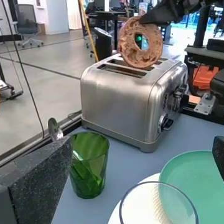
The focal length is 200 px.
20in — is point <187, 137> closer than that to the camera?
No.
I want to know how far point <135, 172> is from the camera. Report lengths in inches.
I'd estimate 19.1in.
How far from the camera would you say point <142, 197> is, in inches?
Maybe 9.8in.
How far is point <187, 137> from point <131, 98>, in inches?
Looks like 9.7in.
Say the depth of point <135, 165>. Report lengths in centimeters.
Maybe 50.6cm.
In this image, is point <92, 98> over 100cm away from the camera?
No.
